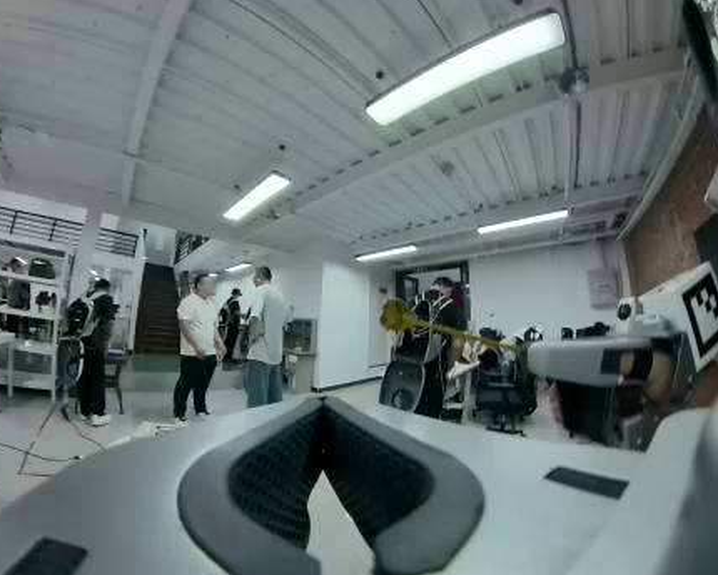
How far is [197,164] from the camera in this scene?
7.498 feet

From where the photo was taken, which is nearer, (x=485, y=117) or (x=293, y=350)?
(x=485, y=117)

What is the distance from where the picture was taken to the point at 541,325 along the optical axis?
442.4 centimetres

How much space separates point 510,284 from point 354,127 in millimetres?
4429

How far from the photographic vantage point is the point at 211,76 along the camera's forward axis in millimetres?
1272

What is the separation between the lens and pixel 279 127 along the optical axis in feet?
6.31

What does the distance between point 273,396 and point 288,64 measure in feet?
9.55

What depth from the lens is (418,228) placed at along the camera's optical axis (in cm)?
425.1

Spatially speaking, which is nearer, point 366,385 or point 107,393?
point 107,393

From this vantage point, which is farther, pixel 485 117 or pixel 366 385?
pixel 366 385

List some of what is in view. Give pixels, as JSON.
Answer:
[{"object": "spoon", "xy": [399, 313]}]

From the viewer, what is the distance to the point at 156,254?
533.2 cm

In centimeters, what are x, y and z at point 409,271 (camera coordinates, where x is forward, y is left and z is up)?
(607.8, -123.2, 37.9)

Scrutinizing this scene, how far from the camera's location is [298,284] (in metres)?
4.82

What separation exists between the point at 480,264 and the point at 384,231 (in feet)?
7.61

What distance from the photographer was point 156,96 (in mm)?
1286

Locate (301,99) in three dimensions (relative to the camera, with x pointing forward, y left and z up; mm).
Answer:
(1637, 406, 1474)

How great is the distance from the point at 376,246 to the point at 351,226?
724 millimetres
